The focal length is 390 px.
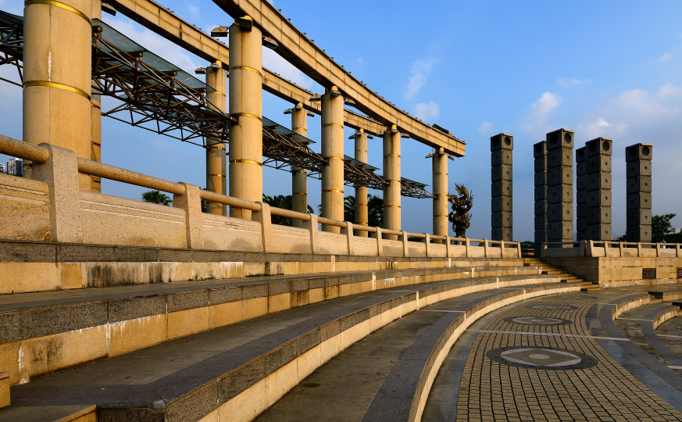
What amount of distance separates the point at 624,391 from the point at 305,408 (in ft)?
15.2

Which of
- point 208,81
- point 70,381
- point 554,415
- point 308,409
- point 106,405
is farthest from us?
point 208,81

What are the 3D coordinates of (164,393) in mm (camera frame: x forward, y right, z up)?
(2475, -1067, -1132)

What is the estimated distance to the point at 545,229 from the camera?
101 feet

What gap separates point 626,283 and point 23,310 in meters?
28.1

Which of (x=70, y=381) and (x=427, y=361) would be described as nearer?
(x=70, y=381)

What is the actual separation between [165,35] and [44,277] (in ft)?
48.1

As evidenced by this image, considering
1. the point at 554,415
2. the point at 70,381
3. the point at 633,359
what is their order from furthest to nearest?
the point at 633,359
the point at 554,415
the point at 70,381

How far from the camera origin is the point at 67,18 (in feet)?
25.1

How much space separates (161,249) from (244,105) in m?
7.78

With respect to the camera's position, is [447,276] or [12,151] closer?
[12,151]

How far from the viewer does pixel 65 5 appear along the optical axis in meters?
7.65

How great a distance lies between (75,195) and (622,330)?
1242 centimetres

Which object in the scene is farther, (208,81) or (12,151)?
(208,81)

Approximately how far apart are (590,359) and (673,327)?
8669 mm

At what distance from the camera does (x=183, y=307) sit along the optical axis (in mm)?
4423

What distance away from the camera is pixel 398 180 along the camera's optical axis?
879 inches

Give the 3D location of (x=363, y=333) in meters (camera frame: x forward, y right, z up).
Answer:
(6.38, 0.41, -2.05)

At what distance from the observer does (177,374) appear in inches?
115

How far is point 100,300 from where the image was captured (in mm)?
3431

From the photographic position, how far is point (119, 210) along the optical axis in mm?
5791

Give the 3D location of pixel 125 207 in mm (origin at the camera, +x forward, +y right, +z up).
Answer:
(5873, -2961, 18)

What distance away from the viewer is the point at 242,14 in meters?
13.2
